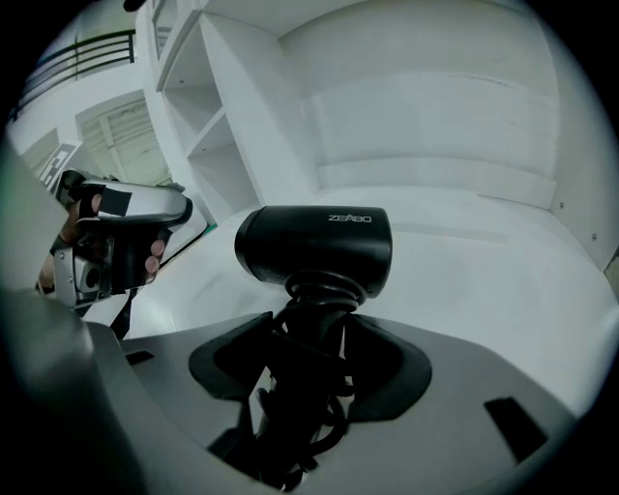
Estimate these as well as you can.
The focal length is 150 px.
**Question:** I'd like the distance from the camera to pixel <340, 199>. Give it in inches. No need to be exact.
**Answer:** 13 in

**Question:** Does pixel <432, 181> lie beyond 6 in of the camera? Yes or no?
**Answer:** yes

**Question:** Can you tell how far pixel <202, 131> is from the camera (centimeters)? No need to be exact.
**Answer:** 22 cm

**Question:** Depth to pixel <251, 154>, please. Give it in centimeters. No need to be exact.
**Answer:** 23 cm

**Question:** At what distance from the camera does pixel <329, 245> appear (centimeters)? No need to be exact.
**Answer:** 8 cm

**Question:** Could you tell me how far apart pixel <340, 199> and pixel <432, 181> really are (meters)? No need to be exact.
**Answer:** 0.23 m

